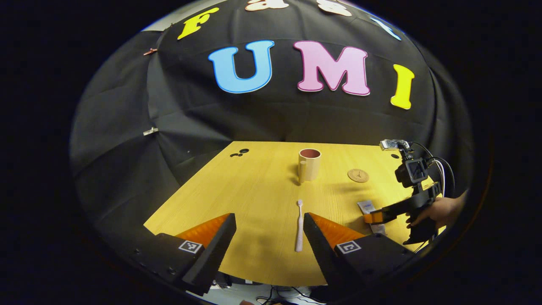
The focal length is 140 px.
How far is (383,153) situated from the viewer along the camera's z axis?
1.868ft

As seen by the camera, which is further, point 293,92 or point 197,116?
point 197,116

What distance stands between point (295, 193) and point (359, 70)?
0.661m

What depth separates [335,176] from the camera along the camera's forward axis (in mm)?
468

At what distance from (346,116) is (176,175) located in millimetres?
1025

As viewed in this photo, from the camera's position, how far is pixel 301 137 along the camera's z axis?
0.710 meters

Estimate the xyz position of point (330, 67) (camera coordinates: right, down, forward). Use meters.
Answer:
(0.266, -0.434, 0.430)

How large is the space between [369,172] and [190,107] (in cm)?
96.3

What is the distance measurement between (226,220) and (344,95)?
0.680 metres

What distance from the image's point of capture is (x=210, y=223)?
11.6 centimetres

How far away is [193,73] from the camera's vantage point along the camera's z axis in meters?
0.513

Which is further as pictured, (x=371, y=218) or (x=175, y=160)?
(x=175, y=160)

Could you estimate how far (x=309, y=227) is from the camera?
4.99 inches

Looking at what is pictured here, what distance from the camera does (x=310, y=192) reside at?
41.3 cm

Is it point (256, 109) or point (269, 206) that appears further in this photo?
point (256, 109)

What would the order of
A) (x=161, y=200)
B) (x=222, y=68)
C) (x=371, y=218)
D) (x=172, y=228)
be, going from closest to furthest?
(x=371, y=218) < (x=172, y=228) < (x=222, y=68) < (x=161, y=200)

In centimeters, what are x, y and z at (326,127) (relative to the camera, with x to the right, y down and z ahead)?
(29.2, -16.3, 64.4)

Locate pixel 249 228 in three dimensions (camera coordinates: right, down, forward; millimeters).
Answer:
(-54, 214, 303)

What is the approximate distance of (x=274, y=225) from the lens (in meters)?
0.306

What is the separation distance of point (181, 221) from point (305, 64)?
2.679ft

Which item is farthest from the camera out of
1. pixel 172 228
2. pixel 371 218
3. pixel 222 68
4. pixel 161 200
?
pixel 161 200

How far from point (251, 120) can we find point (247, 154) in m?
0.205

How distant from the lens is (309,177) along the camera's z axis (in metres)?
0.458
